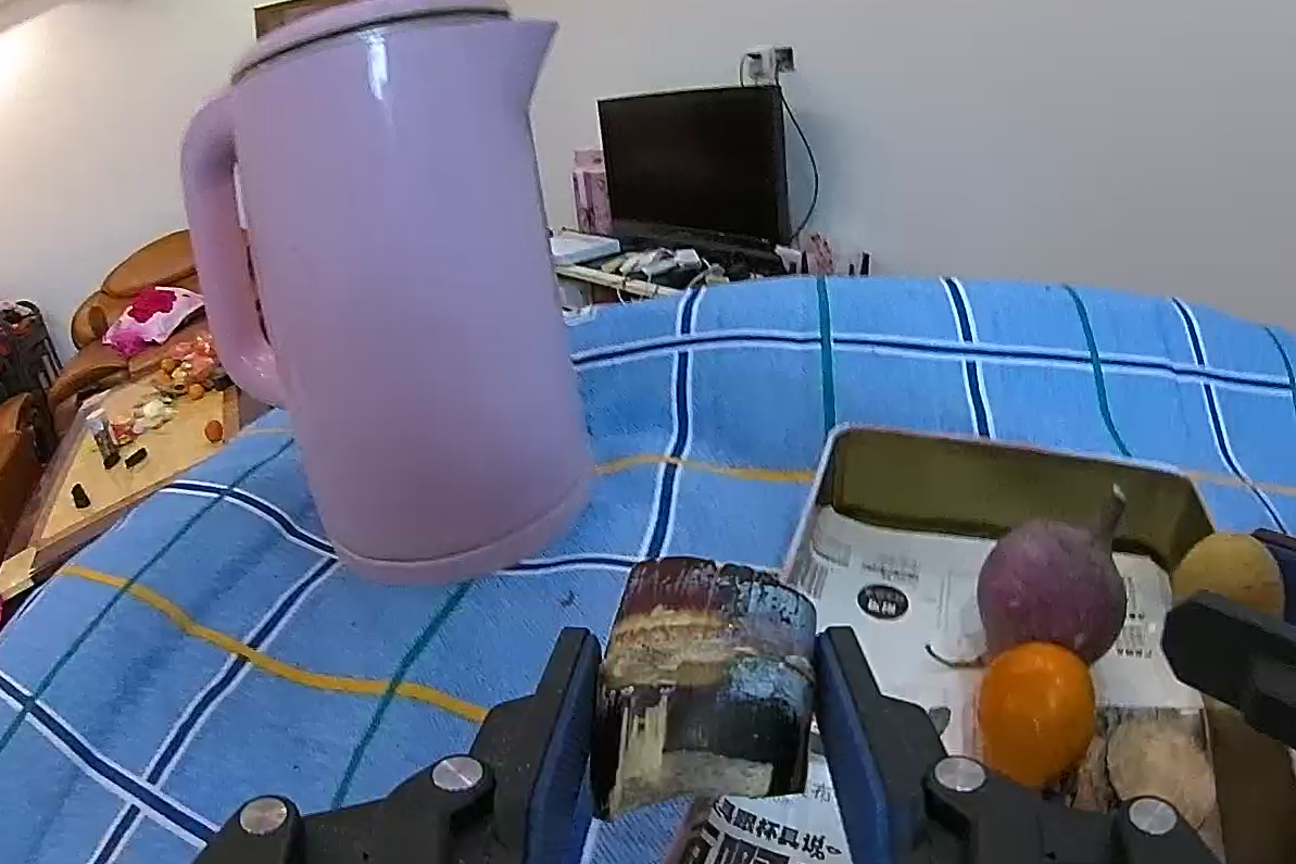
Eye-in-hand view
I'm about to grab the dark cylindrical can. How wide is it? 1.4 inches.
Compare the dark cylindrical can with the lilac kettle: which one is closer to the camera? The dark cylindrical can.
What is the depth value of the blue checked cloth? 8.6 inches.
